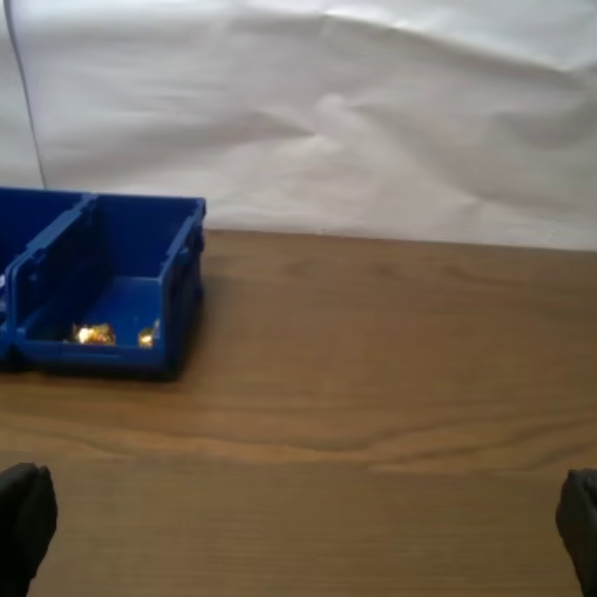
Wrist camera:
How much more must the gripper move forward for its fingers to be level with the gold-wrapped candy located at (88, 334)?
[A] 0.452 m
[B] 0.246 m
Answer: B
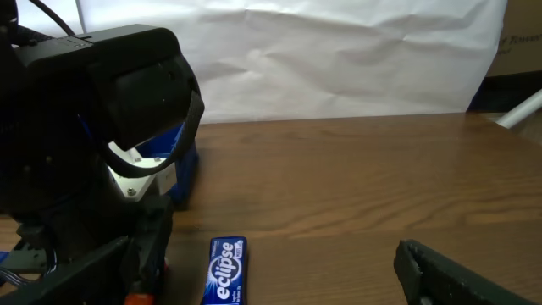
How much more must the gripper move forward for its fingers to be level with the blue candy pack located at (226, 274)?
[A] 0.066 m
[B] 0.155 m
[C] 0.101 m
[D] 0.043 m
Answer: C
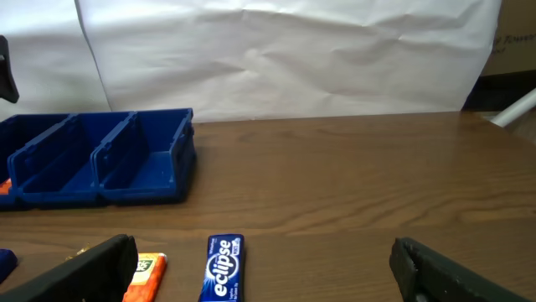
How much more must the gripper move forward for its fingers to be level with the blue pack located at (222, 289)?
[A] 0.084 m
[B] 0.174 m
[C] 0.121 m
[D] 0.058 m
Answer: A
